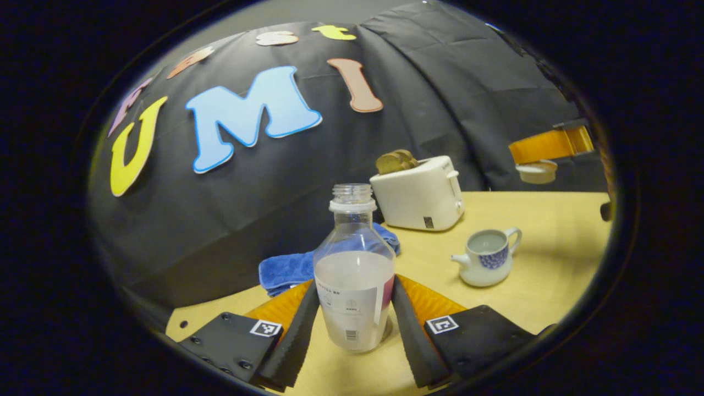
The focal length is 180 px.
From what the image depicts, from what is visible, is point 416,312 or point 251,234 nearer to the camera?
point 416,312

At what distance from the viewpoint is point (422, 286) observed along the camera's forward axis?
108 mm

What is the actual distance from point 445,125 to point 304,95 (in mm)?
525

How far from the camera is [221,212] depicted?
0.334 metres

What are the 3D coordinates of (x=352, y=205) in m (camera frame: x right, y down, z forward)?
(0.000, 0.002, 0.108)

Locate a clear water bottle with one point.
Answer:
(355,286)

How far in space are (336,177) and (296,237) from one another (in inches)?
7.72

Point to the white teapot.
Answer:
(487,258)

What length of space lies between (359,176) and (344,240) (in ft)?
1.190

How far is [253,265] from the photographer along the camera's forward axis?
1.210ft

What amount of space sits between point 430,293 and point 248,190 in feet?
1.327

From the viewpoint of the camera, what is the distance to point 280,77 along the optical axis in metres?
0.360

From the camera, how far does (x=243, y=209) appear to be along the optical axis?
353mm

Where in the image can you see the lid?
(536, 171)

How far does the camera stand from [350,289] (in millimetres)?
97

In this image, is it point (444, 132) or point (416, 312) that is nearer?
point (416, 312)

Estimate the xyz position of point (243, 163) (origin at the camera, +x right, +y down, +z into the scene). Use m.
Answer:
(-0.256, -0.105, 0.348)

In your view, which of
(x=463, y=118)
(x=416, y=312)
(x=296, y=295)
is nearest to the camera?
(x=416, y=312)

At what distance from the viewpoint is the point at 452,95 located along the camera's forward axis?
1.515ft

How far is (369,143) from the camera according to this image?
1.507 ft
